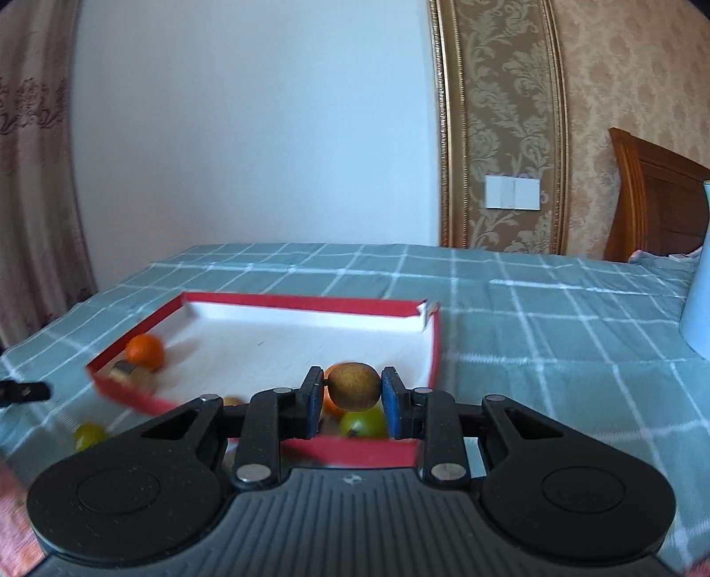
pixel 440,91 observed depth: 27.2 inches
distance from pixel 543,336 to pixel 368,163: 27.3 inches
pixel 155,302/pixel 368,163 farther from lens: pixel 368,163
